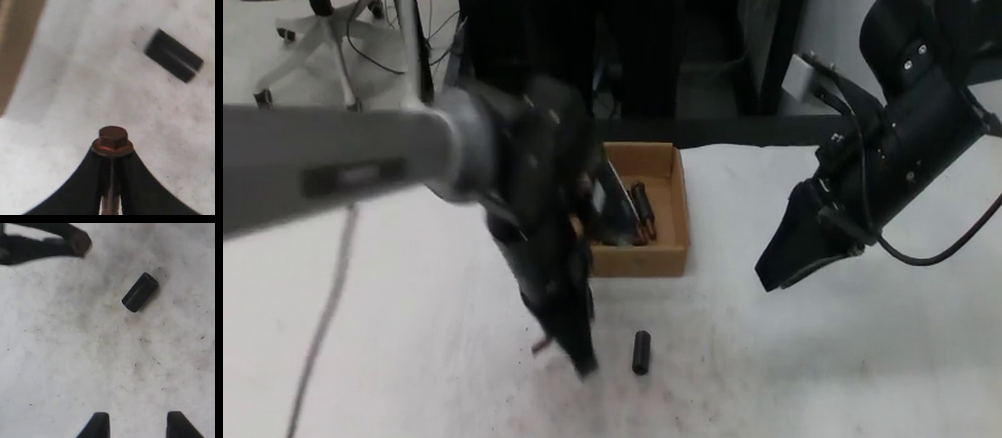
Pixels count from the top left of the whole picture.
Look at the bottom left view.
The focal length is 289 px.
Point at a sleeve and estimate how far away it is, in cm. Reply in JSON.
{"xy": [141, 292], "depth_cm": 25.8}
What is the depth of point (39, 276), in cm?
34.3
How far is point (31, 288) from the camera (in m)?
0.349
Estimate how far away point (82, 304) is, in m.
0.310
